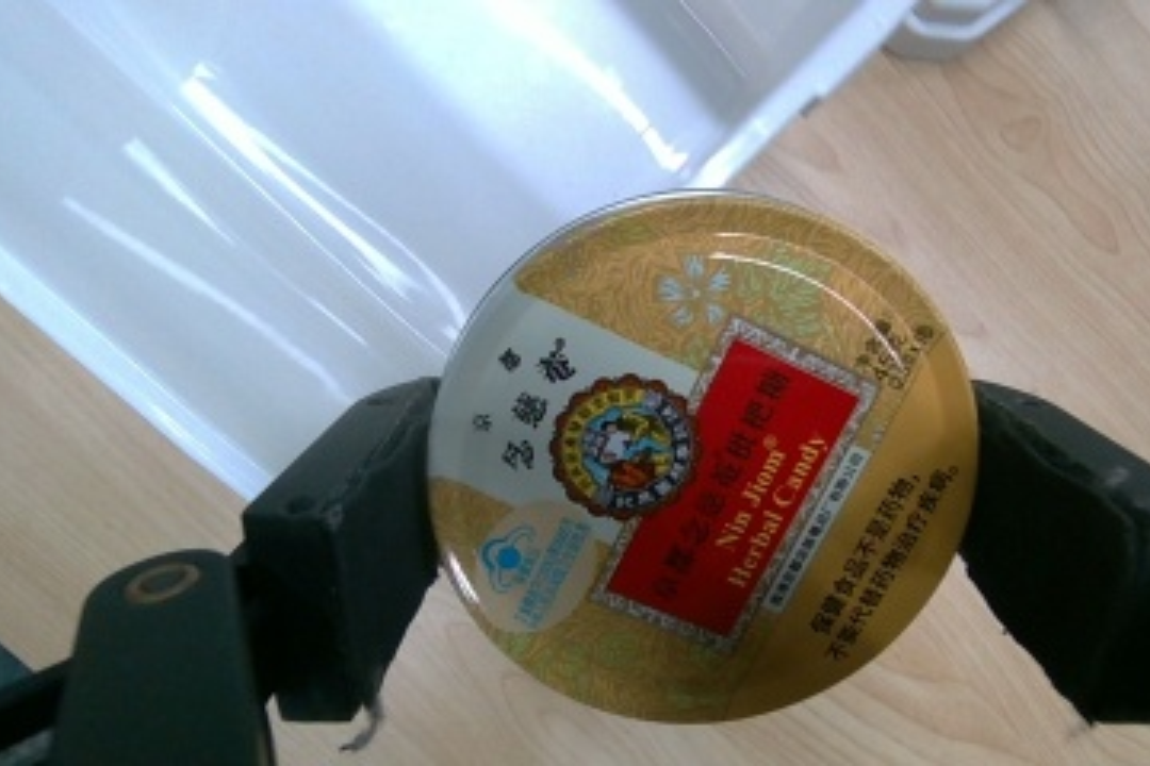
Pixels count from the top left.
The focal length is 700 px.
For my lab report, what is the width of the round candy tin? [inches] Leave out the unit.
Answer:
2.3
